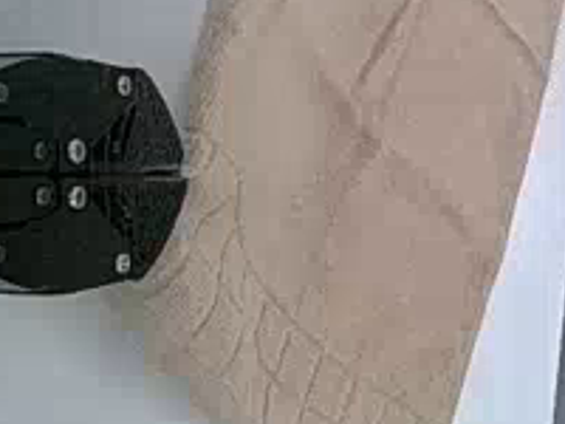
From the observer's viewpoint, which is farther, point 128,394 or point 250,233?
point 250,233

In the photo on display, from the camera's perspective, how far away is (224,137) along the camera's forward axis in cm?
33.8

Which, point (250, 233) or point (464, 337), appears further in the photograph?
point (464, 337)

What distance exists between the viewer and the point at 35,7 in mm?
296

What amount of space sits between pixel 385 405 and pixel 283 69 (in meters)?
0.211

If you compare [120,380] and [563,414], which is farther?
[563,414]

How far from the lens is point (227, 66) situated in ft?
1.130

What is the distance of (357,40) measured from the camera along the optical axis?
0.406 m

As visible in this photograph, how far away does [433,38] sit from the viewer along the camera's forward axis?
45.3 cm

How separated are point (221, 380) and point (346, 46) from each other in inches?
8.65

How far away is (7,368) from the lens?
0.890 ft

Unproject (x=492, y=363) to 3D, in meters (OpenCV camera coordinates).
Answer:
(0.153, 0.111, 0.435)

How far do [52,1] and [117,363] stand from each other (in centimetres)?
16.9

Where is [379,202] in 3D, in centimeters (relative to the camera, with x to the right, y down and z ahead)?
(6.4, -0.7, 39.7)

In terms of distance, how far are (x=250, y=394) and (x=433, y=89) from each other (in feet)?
0.835

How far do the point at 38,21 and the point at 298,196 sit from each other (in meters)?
0.157

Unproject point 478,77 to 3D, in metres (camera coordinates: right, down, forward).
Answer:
(0.161, -0.110, 0.480)

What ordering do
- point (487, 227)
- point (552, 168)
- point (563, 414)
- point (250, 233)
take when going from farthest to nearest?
point (563, 414)
point (552, 168)
point (487, 227)
point (250, 233)

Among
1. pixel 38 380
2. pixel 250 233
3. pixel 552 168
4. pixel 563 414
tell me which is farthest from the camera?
pixel 563 414

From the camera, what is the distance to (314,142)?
373 millimetres

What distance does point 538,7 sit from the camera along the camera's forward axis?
1.800ft

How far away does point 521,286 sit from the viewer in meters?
0.469

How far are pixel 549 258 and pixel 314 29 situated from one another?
282 mm
